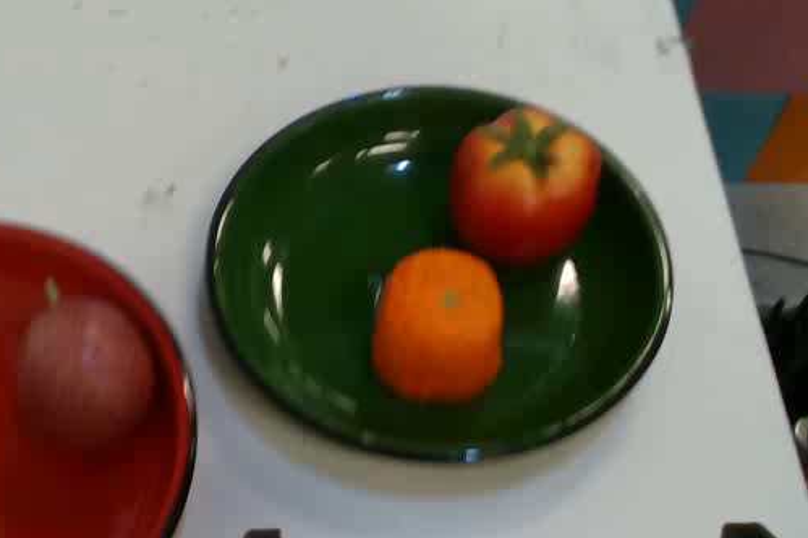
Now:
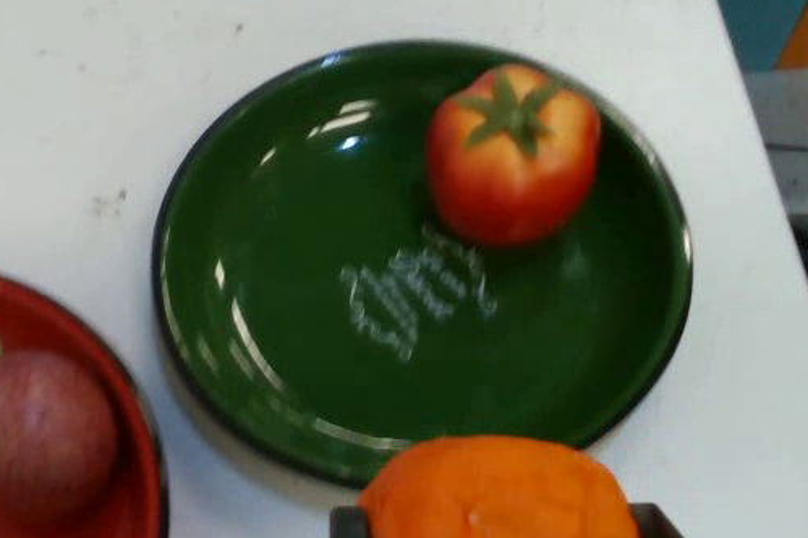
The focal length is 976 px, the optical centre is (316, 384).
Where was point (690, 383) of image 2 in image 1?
[664, 391]
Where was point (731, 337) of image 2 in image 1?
[701, 357]
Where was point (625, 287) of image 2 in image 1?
[612, 307]
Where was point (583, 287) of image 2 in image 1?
[576, 306]
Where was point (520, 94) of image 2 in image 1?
[535, 129]
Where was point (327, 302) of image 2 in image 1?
[353, 300]
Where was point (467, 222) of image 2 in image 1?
[480, 239]
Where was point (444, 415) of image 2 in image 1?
[449, 401]
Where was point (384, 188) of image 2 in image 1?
[408, 212]
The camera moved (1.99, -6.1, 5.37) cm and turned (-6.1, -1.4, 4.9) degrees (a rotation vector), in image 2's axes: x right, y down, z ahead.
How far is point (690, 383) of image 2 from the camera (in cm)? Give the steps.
Match in image 1: (664, 391)
Lens distortion: small
With the camera's turn undone = (664, 391) rotated by (6.1, 1.4, -4.9) degrees = (688, 255)
Disparity in y = 255 − 383 = -128 px
Pixels from centre = 255 − 384 = -129 px
Depth = (focal length × move down − pixels from centre × move ahead) ÷ disparity = (976 × (-6.1) − (-129) × 5.37) ÷ (-128) = (-5953.6 − (-692.73)) ÷ (-128) = -5260.87 ÷ (-128) = 41.1 cm
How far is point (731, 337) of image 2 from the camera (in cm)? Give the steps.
Match in image 1: (701, 357)
Lens distortion: small
With the camera's turn undone = (701, 357) rotated by (6.1, 1.4, -4.9) degrees = (725, 217)
Disparity in y = 217 − 337 = -120 px
Pixels from centre = 217 − 384 = -167 px
Depth = (focal length × move down − pixels from centre × move ahead) ÷ disparity = (976 × (-6.1) − (-167) × 5.37) ÷ (-120) = (-5953.6 − (-896.79)) ÷ (-120) = -5056.81 ÷ (-120) = 42.1 cm
